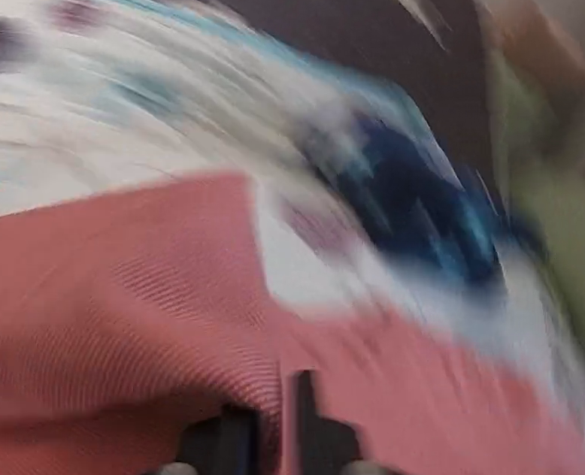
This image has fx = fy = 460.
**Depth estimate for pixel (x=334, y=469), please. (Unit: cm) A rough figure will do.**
Pixel (x=334, y=469) sits about 8 cm away.

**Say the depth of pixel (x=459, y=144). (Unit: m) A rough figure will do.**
Pixel (x=459, y=144) sits about 1.08 m away.

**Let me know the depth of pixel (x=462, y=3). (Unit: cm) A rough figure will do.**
Roughly 120 cm.

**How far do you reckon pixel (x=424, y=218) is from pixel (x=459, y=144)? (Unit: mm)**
Around 722 mm.

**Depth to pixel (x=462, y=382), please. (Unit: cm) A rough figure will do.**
Roughly 35 cm from the viewpoint.

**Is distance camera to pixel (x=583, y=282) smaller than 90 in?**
Yes

